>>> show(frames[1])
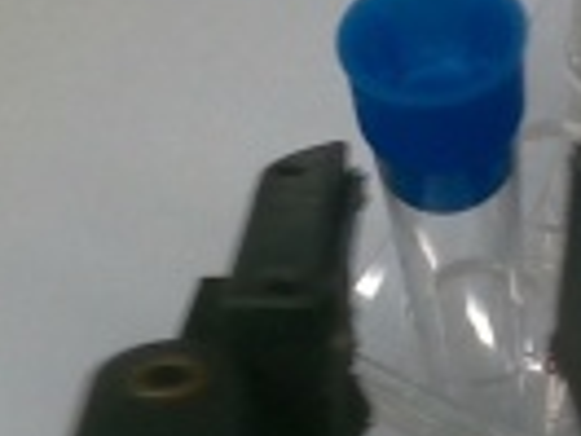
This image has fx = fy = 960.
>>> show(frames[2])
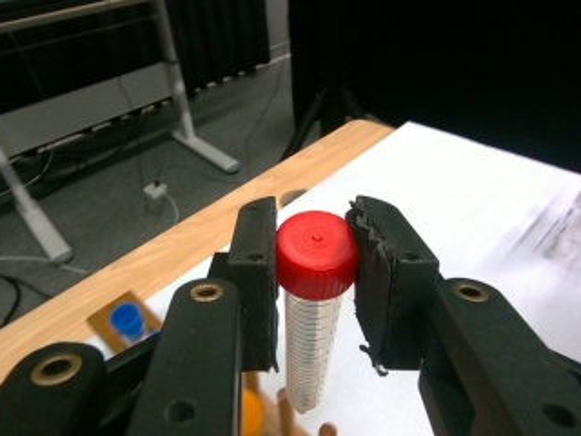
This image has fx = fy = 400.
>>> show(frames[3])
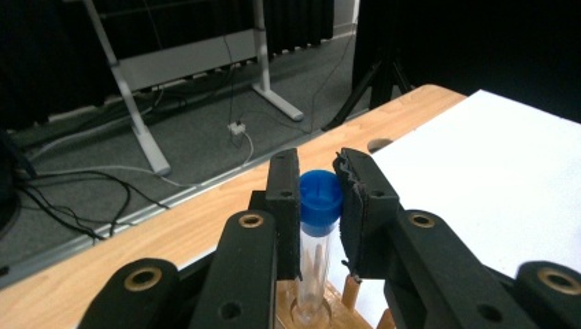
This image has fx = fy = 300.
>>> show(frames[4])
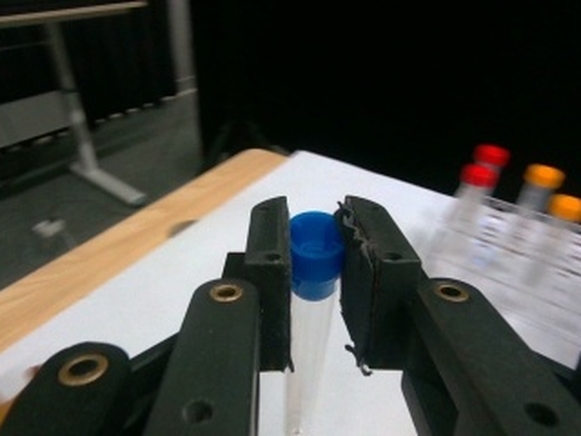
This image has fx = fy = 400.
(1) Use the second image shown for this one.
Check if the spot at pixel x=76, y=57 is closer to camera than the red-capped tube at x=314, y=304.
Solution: no
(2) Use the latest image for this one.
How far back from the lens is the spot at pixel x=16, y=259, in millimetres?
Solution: 1290 mm, roughly.
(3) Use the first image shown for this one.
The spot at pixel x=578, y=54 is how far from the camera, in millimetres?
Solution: That's 133 mm.
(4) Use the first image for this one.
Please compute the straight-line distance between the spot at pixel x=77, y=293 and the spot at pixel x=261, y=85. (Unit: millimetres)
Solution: My estimate is 67 mm.
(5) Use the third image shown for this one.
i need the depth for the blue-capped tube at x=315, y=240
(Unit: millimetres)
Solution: Around 98 mm.
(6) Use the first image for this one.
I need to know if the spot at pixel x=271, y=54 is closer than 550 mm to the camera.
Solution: yes
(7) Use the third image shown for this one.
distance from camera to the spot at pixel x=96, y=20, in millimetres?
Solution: Maybe 1156 mm.
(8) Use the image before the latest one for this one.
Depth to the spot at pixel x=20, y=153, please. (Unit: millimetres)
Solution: Depth: 1207 mm.
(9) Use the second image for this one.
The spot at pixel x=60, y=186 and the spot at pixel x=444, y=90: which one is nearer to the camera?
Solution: Closer: the spot at pixel x=444, y=90
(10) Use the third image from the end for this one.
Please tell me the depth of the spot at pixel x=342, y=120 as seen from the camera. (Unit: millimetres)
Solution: That's 1639 mm.
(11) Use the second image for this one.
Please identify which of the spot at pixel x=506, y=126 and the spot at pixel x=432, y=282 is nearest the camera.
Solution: Pretty sure it's the spot at pixel x=432, y=282.
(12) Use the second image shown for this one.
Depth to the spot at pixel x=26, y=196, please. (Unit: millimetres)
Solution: It's 1440 mm away.
